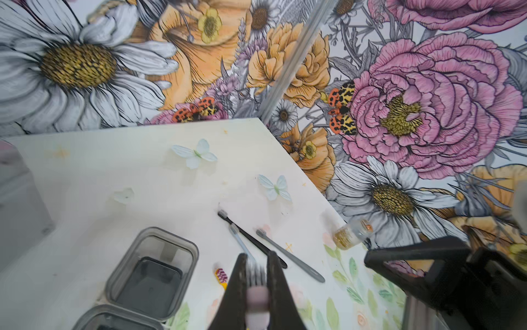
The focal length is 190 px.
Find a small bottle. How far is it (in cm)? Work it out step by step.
Position in the image: (352, 234)
Edges: (335, 243), (369, 224)
Size in the image = √((369 − 335)² + (243 − 224)²) = 39 px
Real size ≈ 10.3 cm
Depth = focal length × real size / size in the image = 190 × 10.3 / 39 = 50.2 cm
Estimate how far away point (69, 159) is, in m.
0.34
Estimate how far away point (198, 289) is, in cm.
30.7
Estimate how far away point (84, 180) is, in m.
0.33
